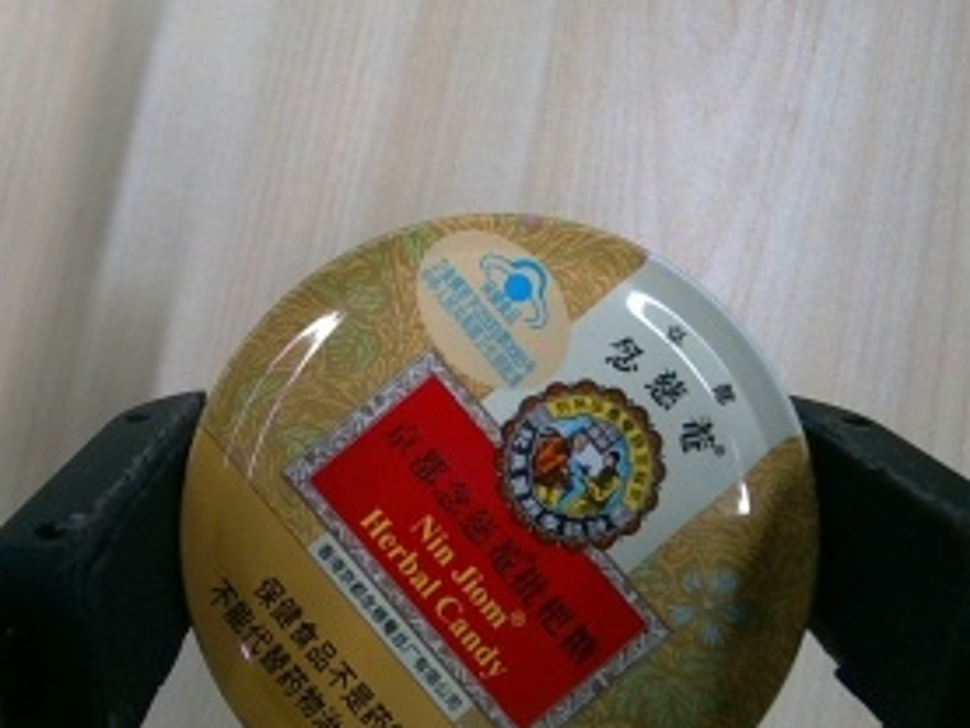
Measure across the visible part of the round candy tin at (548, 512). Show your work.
Real span ≈ 6.4 cm
Edge pixels: (187, 512), (814, 512)
Span in the image = 814 - 187 = 627 px
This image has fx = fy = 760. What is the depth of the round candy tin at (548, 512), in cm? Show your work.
Distance from the camera = focal length × real span / span in the image = 760 × 6.4 / 627 = 7.8 cm
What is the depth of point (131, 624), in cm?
7.2
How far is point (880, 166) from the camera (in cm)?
16.4
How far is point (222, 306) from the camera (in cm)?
15.5
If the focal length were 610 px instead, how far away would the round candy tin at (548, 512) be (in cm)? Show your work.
Distance from the camera = focal length × real span / span in the image = 610 × 6.4 / 627 = 6.2 cm
